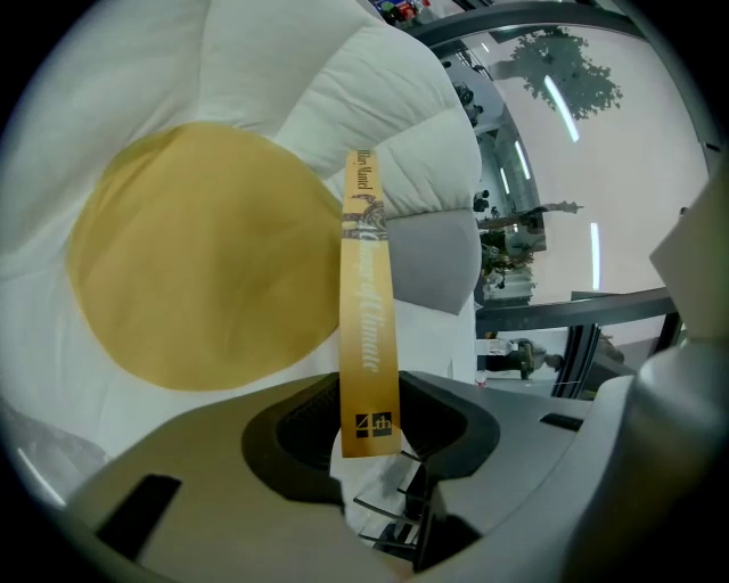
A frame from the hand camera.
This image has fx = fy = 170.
Input: From where this photo was taken, how far away is the spot at (250, 293)?
Output: Approx. 0.164 m.
Input: Judging by depth only, is the spot at (235, 224) nearer to the viewer than the spot at (408, 323)?
Output: Yes.
Input: What is the depth value of the spot at (383, 173)?
Output: Approx. 0.285 m.
Input: Work out how far the spot at (280, 288) is from the camera's viewpoint.
Output: Approx. 0.192 m.
Input: Report the point-to-point distance between the spot at (408, 323) and the spot at (304, 300).
Output: Approx. 0.208 m.
Input: Find which of the spot at (456, 289) and the spot at (304, 300) lies farther from the camera.
Output: The spot at (456, 289).
